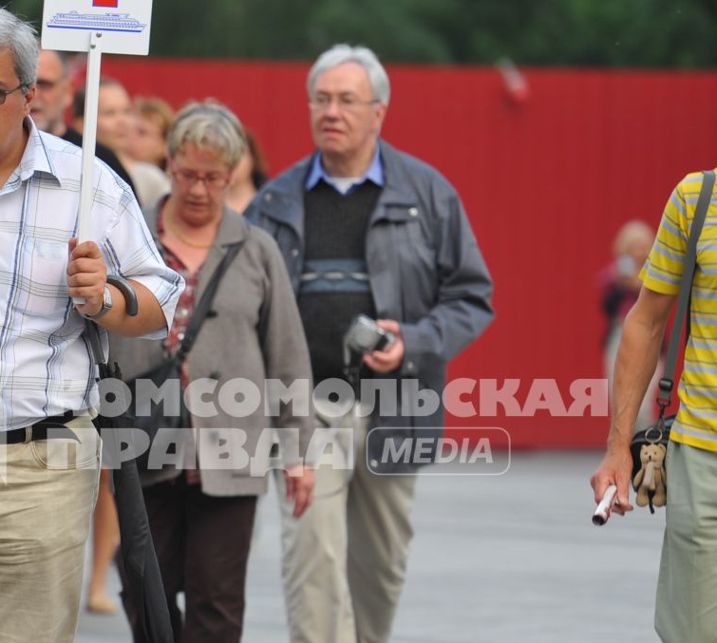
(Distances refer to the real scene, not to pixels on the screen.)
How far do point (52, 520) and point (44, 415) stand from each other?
270 mm

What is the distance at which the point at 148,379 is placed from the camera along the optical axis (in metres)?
15.1

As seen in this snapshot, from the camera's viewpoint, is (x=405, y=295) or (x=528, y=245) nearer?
(x=405, y=295)

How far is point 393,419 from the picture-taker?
54.1 ft

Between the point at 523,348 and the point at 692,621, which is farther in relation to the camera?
the point at 523,348

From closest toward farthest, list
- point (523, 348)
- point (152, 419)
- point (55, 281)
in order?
point (55, 281) → point (152, 419) → point (523, 348)

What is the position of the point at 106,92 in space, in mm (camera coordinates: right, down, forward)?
(-989, -900, 20286)

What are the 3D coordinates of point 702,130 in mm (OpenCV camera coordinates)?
(2718, -1509, 40922)

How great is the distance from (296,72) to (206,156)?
24495mm

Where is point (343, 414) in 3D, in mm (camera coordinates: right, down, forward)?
(-48, 296, 16438)

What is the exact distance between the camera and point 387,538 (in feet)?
55.7

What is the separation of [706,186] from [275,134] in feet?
89.7

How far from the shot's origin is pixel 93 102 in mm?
11174

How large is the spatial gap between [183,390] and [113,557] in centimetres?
766

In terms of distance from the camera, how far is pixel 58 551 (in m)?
10.9

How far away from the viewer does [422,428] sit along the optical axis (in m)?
16.6

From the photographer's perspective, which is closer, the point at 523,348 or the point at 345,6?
the point at 523,348

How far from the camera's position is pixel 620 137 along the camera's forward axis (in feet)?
134

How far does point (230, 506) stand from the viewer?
1542 cm

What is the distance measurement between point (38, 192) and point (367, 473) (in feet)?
19.7

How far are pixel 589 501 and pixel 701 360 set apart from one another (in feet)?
67.5

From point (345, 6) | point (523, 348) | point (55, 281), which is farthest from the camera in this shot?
point (345, 6)

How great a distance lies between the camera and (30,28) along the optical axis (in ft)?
35.3
